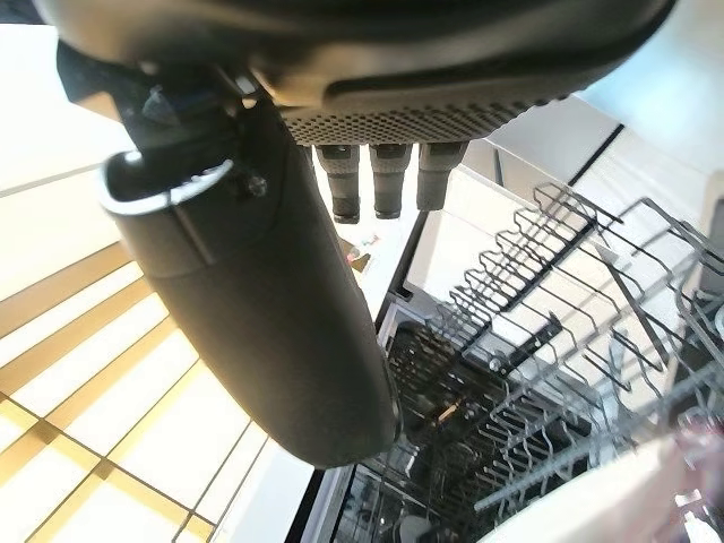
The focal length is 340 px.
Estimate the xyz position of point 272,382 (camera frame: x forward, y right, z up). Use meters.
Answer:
(0.069, -0.018, -0.020)

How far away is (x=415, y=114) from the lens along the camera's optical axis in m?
0.07

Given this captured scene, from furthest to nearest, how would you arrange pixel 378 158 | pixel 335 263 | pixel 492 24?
1. pixel 378 158
2. pixel 335 263
3. pixel 492 24

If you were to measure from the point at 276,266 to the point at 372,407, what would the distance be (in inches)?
1.63

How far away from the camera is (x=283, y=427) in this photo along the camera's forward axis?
0.250ft

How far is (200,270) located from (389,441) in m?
0.06

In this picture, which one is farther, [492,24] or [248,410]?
[248,410]

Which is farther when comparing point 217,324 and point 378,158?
point 378,158

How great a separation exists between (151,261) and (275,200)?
0.074 ft

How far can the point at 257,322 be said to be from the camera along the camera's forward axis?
6.2cm

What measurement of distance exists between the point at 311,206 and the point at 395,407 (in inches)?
2.20

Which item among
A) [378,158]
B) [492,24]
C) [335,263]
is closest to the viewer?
[492,24]

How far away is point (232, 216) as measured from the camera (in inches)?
2.12

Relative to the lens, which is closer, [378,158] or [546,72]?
[546,72]

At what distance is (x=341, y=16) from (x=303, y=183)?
0.03 meters

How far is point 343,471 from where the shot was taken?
0.35 meters

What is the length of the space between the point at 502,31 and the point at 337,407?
0.07 m

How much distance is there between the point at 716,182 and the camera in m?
0.43

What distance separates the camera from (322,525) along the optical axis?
30.1 centimetres

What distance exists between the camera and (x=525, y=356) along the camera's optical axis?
1.975 feet

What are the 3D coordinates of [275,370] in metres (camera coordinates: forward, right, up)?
(0.068, -0.017, -0.017)

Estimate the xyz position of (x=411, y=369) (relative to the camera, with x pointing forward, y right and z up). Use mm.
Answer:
(659, 96, -166)

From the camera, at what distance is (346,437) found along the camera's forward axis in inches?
3.13
